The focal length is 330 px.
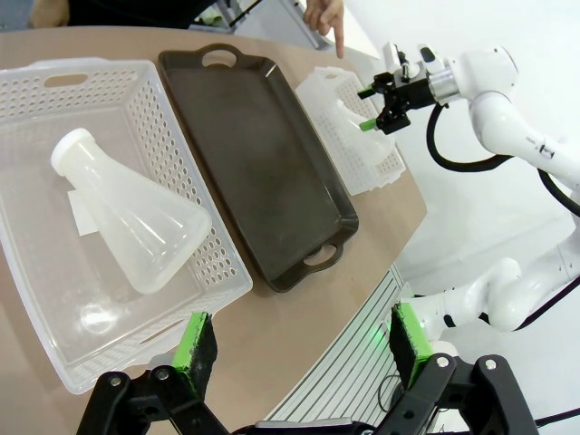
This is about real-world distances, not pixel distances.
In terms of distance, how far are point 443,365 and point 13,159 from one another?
387 mm

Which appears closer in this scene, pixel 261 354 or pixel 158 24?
pixel 261 354

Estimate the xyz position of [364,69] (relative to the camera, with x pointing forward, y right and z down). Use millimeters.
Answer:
(1552, 390, -795)

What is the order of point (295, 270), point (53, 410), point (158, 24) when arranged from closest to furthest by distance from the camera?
1. point (53, 410)
2. point (295, 270)
3. point (158, 24)

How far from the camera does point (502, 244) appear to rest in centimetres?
143.3

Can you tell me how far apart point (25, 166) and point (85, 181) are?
0.088 meters

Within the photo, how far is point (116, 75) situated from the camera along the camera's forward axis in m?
0.313

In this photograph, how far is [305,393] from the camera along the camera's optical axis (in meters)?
0.588

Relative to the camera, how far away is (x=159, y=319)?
1.058 ft

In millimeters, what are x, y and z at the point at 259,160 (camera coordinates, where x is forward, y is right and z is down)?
(520, -48, -99)

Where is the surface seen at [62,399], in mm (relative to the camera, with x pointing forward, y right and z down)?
(219, -211, 164)

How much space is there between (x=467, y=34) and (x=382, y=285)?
1.237m

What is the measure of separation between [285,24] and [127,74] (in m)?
1.741

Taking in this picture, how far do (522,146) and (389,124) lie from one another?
0.260 metres

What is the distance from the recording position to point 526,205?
1306 mm

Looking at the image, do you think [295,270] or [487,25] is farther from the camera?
[487,25]

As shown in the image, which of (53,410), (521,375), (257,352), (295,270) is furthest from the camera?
(521,375)

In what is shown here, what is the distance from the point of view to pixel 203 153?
0.424 metres

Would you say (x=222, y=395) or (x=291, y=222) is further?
(x=291, y=222)

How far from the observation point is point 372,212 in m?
0.742

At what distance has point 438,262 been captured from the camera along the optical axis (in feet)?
5.530

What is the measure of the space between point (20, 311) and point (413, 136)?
65.69 inches

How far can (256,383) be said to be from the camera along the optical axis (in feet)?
1.226
